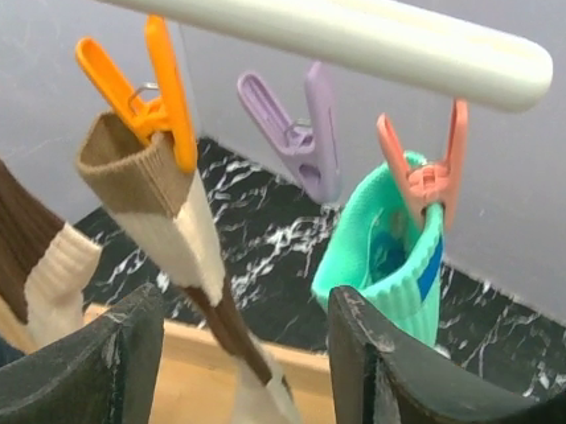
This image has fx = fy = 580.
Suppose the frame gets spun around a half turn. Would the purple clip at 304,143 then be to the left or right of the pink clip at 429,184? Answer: right
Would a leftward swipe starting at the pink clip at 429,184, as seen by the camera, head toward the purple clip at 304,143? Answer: yes
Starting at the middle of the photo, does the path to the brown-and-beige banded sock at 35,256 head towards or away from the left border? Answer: towards
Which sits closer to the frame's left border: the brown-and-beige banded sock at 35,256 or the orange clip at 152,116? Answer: the brown-and-beige banded sock
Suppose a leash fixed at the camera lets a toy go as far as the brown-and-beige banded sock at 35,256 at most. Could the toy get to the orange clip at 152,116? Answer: yes
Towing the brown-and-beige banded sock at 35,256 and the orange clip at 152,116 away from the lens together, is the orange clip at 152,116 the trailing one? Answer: yes
